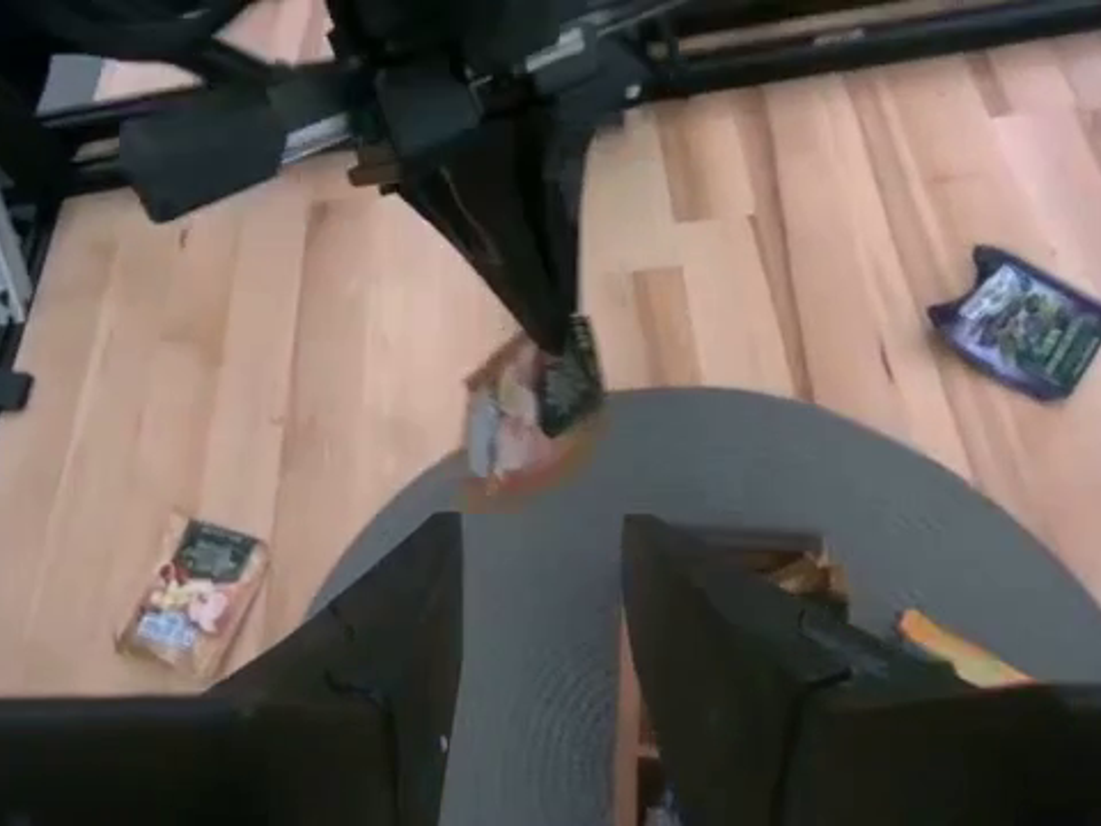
Prompt: Planning a pinch grasp on the dark sachet located at [1024, 324]: how wide is it? I need it in cm.
Response: The dark sachet located at [1024, 324] is roughly 6.5 centimeters across.

